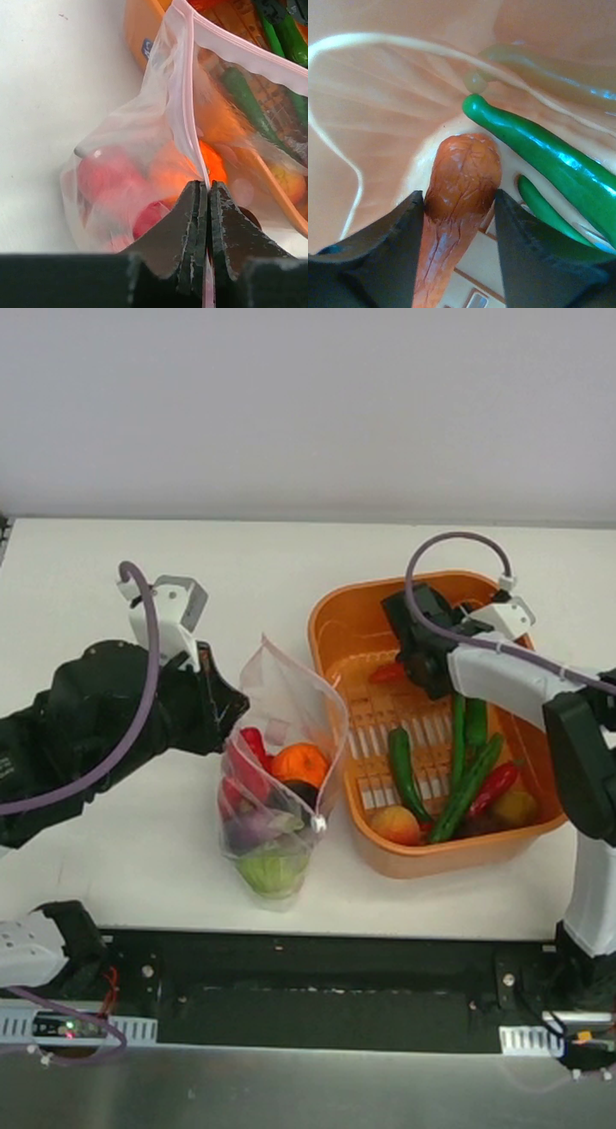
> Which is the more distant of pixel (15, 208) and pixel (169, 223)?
Pixel (15, 208)
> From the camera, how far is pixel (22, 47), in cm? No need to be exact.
Approximately 46 cm
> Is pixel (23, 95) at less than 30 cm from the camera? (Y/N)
N
